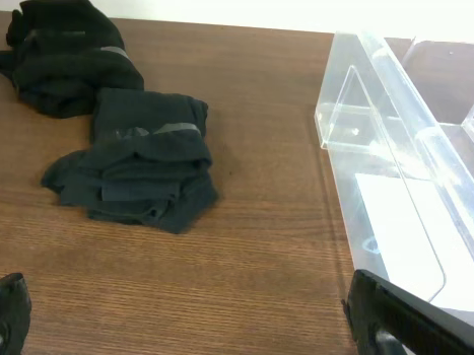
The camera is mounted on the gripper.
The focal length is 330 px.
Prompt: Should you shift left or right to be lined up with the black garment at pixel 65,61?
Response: left

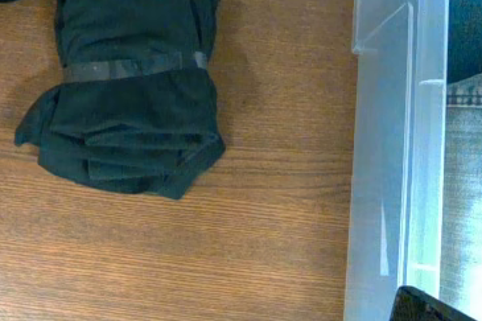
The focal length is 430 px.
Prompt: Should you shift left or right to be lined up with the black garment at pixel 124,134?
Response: left

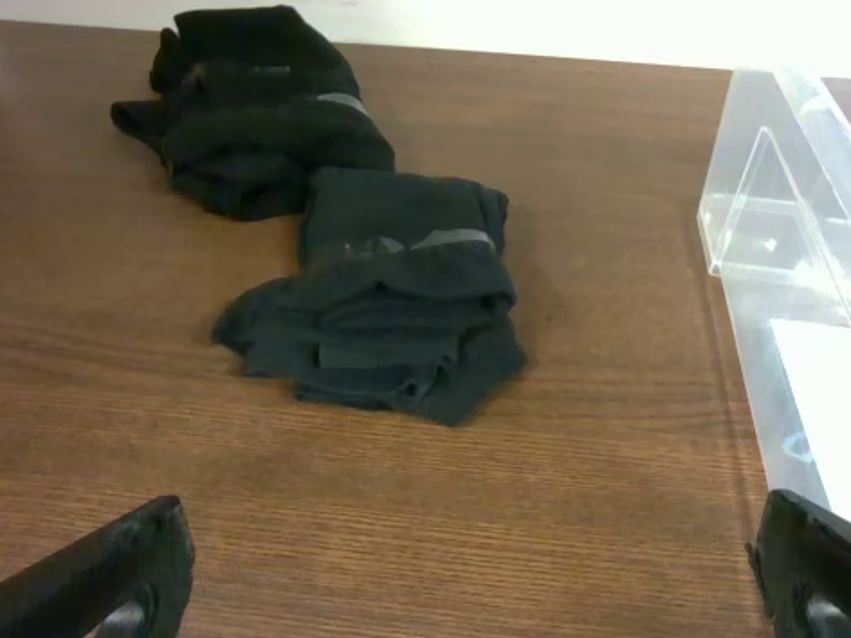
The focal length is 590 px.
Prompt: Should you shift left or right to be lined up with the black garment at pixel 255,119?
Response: left

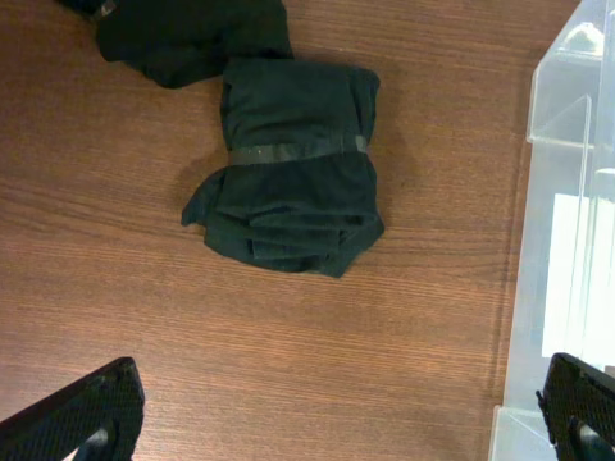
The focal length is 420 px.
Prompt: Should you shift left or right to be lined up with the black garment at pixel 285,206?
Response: left

